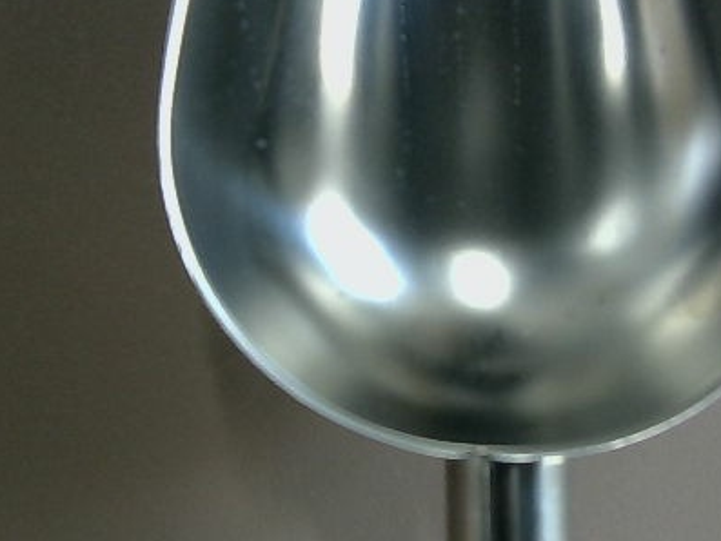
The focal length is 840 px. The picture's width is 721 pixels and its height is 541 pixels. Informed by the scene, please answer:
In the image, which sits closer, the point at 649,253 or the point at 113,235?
the point at 649,253

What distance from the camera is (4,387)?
178 millimetres

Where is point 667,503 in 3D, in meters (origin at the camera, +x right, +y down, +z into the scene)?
(0.073, 0.056, 0.196)

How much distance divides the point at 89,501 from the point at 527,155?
4.58 inches

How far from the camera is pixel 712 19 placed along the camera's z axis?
5.96 inches

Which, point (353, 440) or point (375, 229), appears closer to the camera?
point (375, 229)

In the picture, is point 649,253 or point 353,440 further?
point 353,440

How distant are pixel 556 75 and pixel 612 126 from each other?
14 mm

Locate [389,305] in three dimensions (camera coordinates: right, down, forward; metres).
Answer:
(0.005, 0.006, 0.140)

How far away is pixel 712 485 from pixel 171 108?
15.2cm

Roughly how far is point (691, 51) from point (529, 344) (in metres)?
0.063

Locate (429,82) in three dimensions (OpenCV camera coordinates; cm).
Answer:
(1.2, -3.3, 14.7)

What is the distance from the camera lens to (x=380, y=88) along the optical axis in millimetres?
146

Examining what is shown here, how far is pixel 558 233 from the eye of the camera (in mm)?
145

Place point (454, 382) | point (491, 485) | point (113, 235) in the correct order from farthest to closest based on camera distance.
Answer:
point (113, 235)
point (454, 382)
point (491, 485)

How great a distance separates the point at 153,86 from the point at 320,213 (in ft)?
0.186

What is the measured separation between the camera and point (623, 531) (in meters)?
0.195

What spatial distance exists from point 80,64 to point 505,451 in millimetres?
118

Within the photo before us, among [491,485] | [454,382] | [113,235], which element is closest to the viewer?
[491,485]

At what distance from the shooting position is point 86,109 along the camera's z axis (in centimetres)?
17.4

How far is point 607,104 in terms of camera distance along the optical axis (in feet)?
0.485

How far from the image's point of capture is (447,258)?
0.468ft

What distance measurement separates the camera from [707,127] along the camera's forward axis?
0.149 metres
